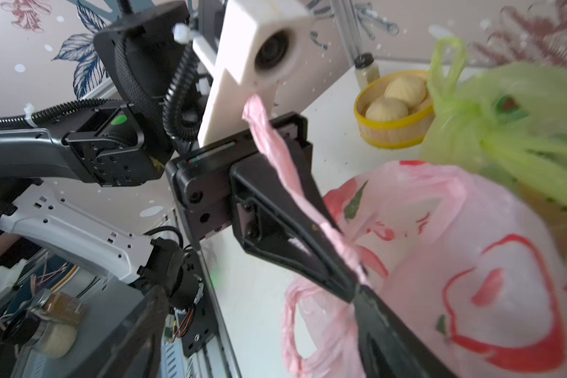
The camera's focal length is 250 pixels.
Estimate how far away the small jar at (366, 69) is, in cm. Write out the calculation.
Real span: about 6.7 cm
Opposite edges: (361, 54), (370, 82)
Apparent span = sqrt((370 - 361)^2 + (82 - 54)^2) = 29 px
Distance = focal length * real span / apparent span = 250 * 6.7 / 29 = 57.8 cm
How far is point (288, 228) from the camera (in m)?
0.127
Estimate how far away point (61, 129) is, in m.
0.238
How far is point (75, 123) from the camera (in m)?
0.241
